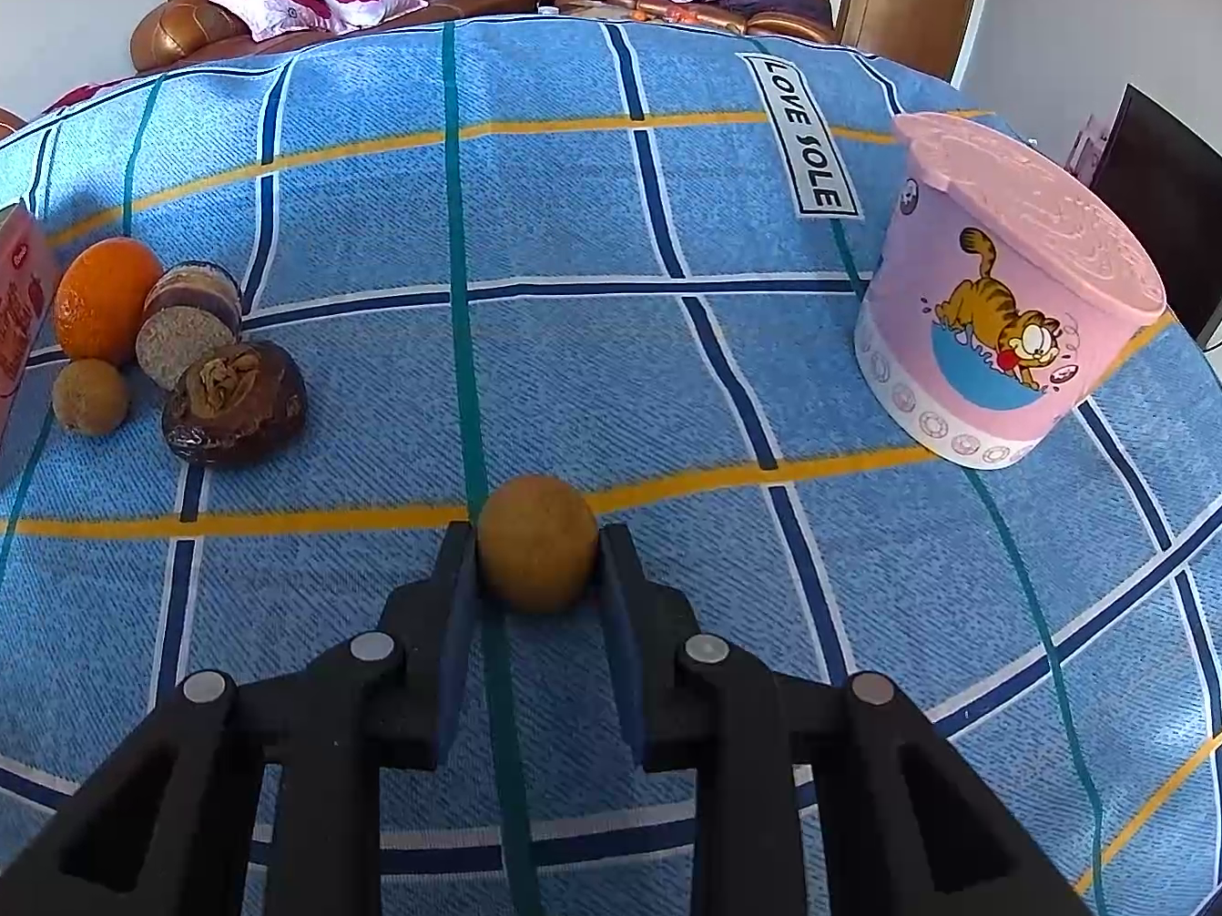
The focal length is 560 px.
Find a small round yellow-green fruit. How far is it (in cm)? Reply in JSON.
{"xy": [538, 527], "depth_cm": 11.0}
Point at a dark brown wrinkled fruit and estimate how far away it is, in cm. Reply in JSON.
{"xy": [240, 404], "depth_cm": 12.8}
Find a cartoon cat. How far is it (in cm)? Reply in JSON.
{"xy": [983, 306], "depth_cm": 10.9}
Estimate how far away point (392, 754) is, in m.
0.064
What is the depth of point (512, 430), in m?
0.147
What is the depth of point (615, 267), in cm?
19.4
